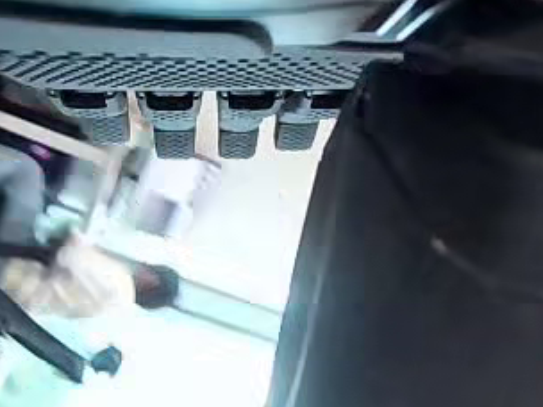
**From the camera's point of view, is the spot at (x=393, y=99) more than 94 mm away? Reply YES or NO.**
NO.

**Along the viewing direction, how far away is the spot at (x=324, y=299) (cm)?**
~6.7 cm.

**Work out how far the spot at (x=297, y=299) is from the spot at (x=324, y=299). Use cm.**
~1.1 cm.

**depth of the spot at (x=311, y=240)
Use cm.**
~7.3 cm.

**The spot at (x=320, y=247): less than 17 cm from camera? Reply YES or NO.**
YES.

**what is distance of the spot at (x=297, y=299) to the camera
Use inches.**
~3.1 in.

